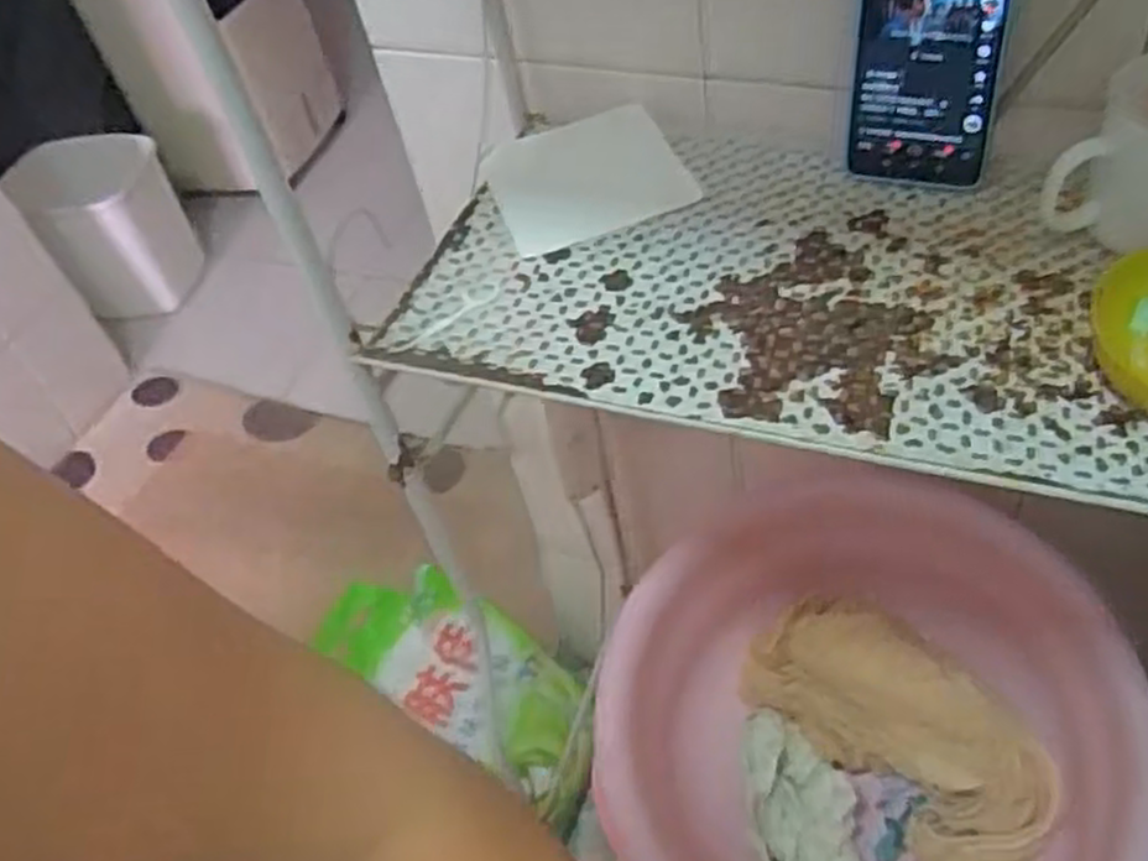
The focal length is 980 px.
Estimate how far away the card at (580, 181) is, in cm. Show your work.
Opposite edges: (498, 209), (672, 147)
Physical span ≈ 11.6 cm
Apparent span = √((672 − 498)² + (209 − 147)²) = 185 px
Depth = focal length × physical span / apparent span = 980 × 11.6 / 185 = 61.4 cm
